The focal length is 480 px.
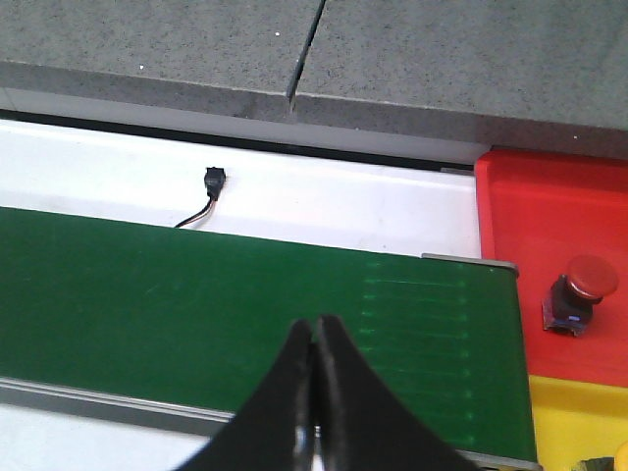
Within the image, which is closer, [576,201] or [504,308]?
[504,308]

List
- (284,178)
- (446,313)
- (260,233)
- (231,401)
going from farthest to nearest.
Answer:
(284,178) → (260,233) → (446,313) → (231,401)

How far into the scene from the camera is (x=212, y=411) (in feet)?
1.071

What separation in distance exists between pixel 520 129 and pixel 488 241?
0.115 meters

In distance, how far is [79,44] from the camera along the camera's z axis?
0.549 metres

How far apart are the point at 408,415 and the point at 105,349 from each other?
330 mm

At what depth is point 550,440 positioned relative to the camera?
36.8cm

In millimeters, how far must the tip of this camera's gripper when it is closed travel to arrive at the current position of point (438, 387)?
242

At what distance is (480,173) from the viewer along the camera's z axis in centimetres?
50.3

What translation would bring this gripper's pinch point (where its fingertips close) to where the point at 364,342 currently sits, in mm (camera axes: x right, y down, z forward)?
(34, 54, 235)

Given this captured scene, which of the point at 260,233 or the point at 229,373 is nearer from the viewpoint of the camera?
the point at 229,373

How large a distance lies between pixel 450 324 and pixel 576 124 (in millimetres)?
239

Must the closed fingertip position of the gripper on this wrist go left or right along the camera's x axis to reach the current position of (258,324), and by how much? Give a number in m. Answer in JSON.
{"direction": "left", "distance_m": 0.045}

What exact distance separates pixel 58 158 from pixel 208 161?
0.169 m

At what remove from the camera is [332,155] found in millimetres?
565

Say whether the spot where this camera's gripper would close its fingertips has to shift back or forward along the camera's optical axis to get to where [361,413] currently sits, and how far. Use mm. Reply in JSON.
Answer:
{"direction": "back", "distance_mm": 43}

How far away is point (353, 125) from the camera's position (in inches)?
19.94

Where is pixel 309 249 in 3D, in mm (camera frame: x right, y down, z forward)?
(-6, 21, 401)

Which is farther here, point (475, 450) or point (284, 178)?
point (284, 178)

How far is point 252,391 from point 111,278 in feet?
0.493

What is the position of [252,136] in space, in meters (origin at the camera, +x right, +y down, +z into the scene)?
(-0.076, -0.104, 0.565)

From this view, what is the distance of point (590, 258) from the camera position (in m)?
0.383

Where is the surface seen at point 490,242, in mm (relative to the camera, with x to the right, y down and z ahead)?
(162, 17, 453)

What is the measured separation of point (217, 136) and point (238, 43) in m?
0.109

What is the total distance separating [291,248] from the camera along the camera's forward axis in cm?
40.2

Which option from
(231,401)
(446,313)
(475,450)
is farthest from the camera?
(446,313)

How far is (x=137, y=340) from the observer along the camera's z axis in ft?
1.168
